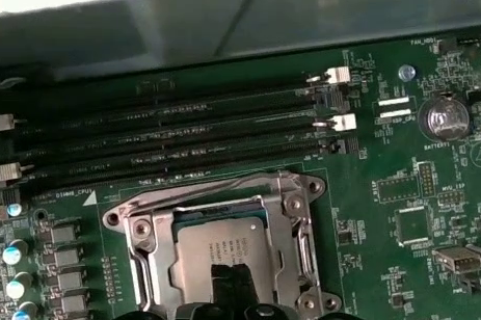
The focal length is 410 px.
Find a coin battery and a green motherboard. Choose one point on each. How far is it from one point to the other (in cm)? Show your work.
Coin battery: pixel (441, 115), depth ≈ 19.1 cm
Green motherboard: pixel (409, 175), depth ≈ 19.6 cm
Gap across the image ≈ 3.1 cm
Depth gap = 19.6 - 19.1 = 0.5 cm
Total distance = sqrt(gap across the image^2 + depth gap^2) = sqrt(3.1^2 + 0.5^2) = 3.1 cm
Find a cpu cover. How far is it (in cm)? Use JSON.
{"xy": [155, 254], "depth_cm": 18.2}
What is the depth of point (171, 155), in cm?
18.7
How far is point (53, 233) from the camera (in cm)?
17.9
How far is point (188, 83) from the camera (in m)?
0.19
